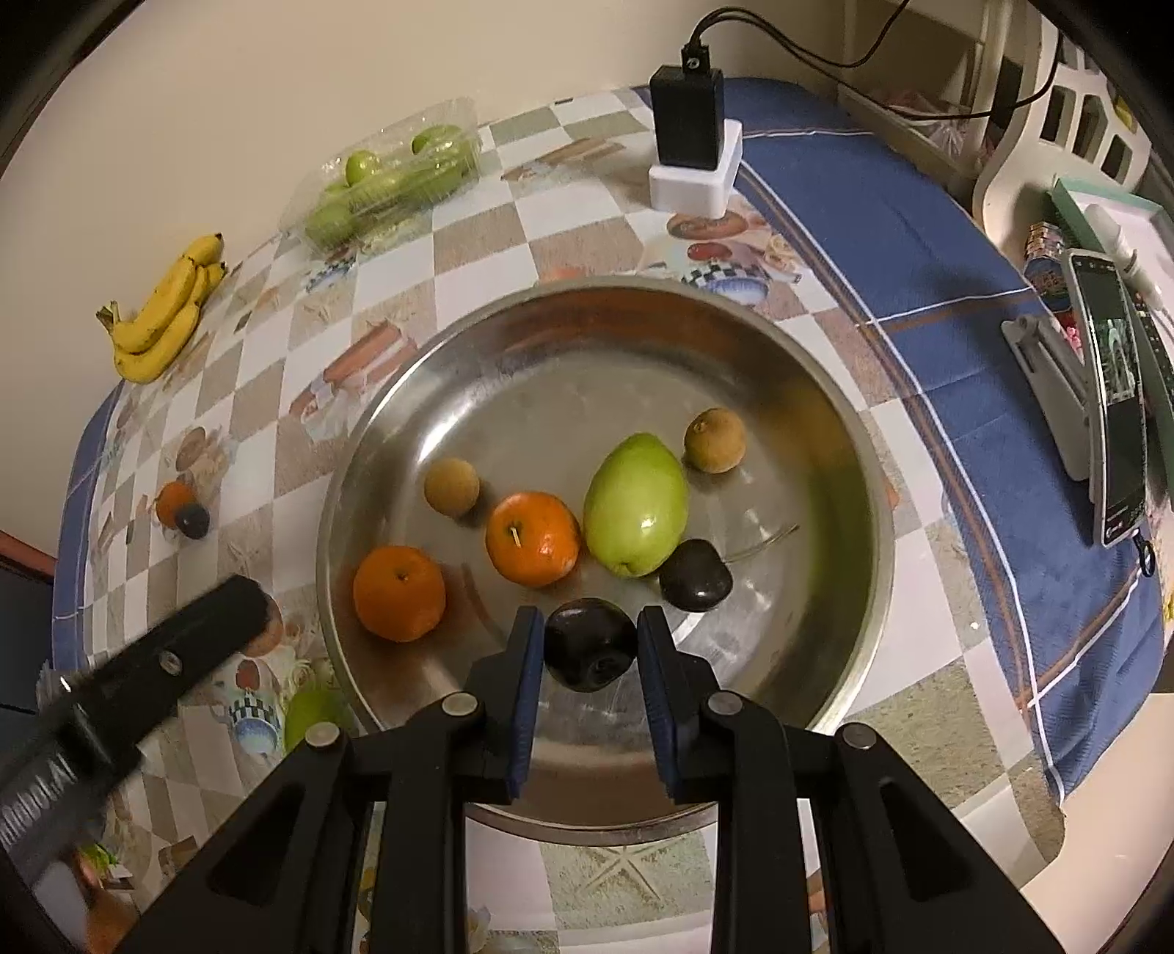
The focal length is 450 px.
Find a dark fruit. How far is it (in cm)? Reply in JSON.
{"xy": [588, 634], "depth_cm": 11.7}
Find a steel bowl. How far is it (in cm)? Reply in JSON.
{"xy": [548, 376], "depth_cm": 21.5}
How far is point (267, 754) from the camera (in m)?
0.182
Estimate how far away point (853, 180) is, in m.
0.234
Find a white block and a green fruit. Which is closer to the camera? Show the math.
White block: at (679, 190), depth ≈ 22.6 cm
Green fruit: at (637, 494), depth ≈ 15.2 cm
Comparison: 15.2 < 22.6
Answer: green fruit
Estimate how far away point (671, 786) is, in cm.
6.8
